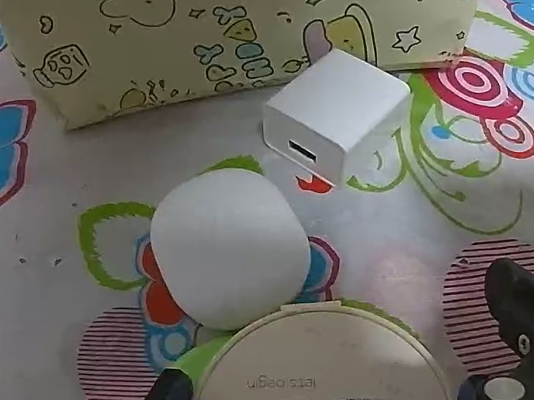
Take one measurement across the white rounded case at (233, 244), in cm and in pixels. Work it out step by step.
Actual size: about 4.6 cm
Edges: (163, 281), (294, 212)
Apparent size = sqrt((294 - 163)^2 + (281 - 212)^2) = 148 px
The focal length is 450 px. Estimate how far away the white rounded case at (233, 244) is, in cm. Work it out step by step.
Distance from the camera = focal length * actual size / apparent size = 450 * 4.6 / 148 = 14.0 cm
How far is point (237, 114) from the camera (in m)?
0.18
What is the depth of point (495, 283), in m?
0.13
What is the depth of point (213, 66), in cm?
16.8
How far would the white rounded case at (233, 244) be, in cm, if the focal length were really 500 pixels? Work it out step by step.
Distance from the camera = focal length * actual size / apparent size = 500 * 4.6 / 148 = 15.5 cm
